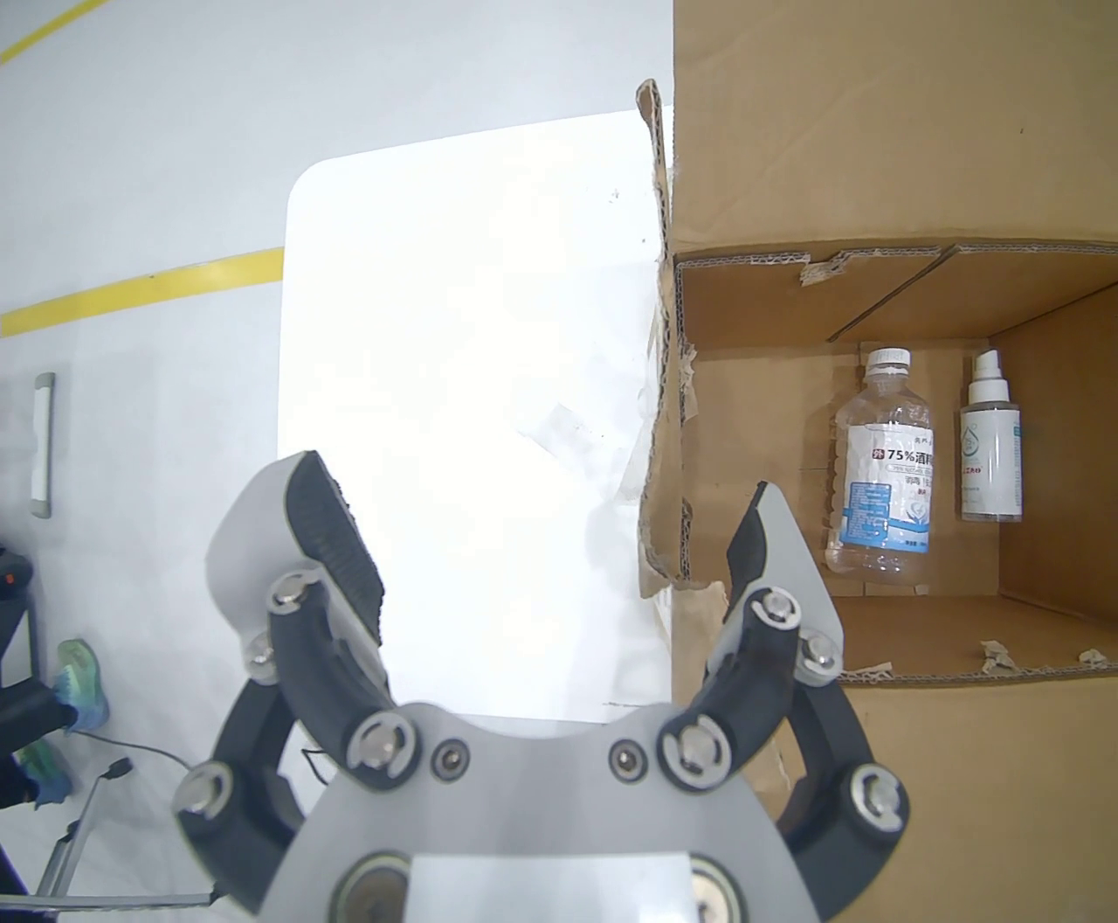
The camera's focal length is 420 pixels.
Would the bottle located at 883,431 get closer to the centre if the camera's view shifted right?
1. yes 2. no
1
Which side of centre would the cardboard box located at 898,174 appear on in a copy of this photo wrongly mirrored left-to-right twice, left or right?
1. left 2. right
2
